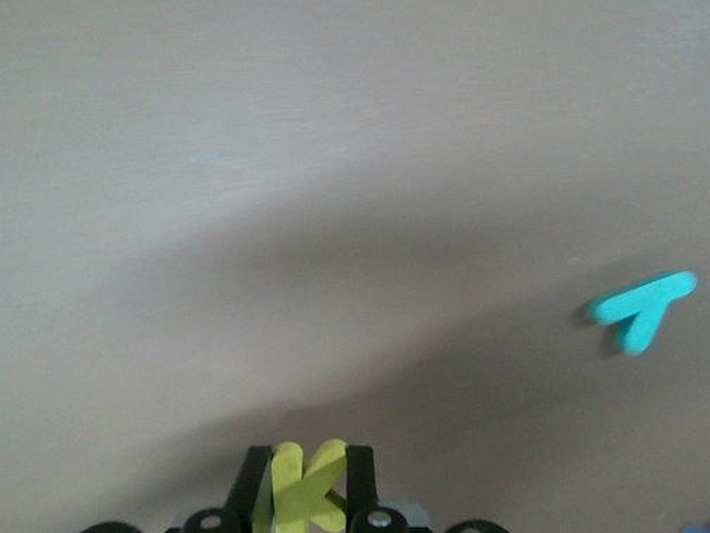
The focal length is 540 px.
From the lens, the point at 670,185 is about 19.1 cm away.
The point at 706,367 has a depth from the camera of 19.9 cm.
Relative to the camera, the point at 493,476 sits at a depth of 19.8 cm.
